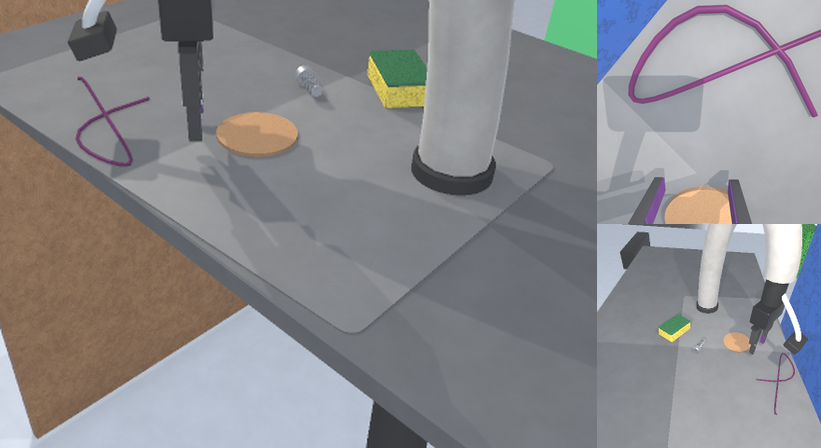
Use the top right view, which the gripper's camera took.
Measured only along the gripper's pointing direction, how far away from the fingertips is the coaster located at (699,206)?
0.015 meters
